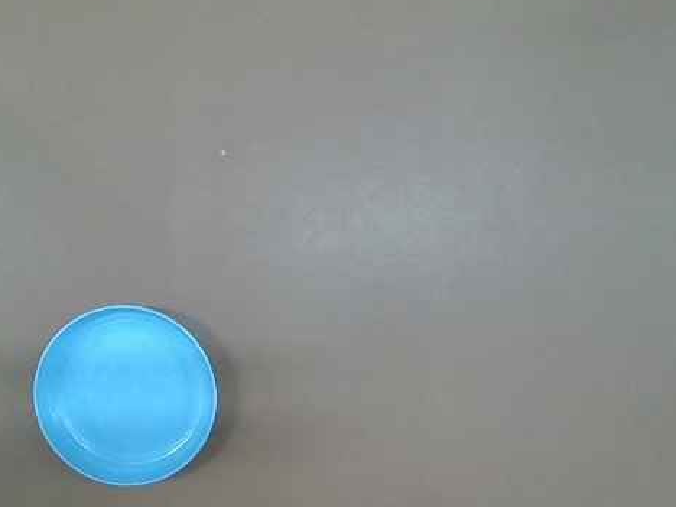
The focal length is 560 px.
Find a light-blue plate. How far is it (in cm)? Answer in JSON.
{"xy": [126, 389], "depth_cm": 61.2}
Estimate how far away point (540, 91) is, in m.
0.592
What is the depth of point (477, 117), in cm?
59.5
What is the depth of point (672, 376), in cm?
61.7
